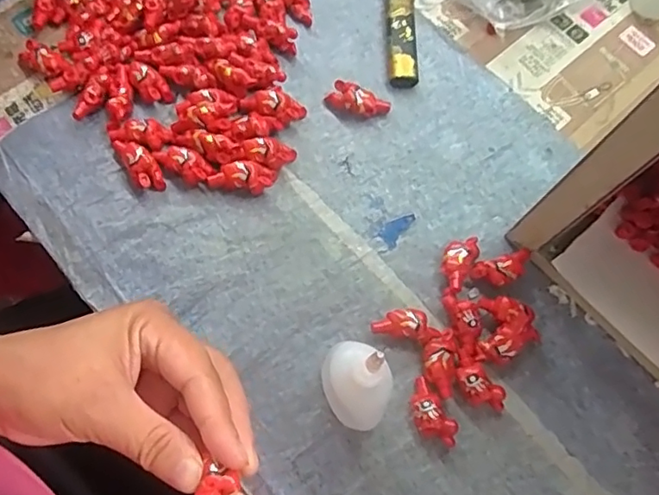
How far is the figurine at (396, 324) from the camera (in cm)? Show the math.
Edge pixels: (371, 323), (428, 328)
True span ~ 3.4 cm
Span in pixels = sqrt((428 - 371)**2 + (328 - 323)**2) = 57 px
Focal length ~ 570 px
Distance = focal length * true span / span in pixels = 570 * 3.4 / 57 = 34.0 cm
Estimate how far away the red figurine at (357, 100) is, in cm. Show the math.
Edge pixels: (332, 88), (385, 116)
True span ~ 4.0 cm
Span in pixels = sqrt((385 - 332)**2 + (116 - 88)**2) = 60 px
Distance = focal length * true span / span in pixels = 570 * 4.0 / 60 = 38.0 cm
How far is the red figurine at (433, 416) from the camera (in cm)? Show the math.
Edge pixels: (414, 385), (454, 445)
True span ~ 4.0 cm
Span in pixels = sqrt((454 - 414)**2 + (445 - 385)**2) = 72 px
Distance = focal length * true span / span in pixels = 570 * 4.0 / 72 = 31.7 cm
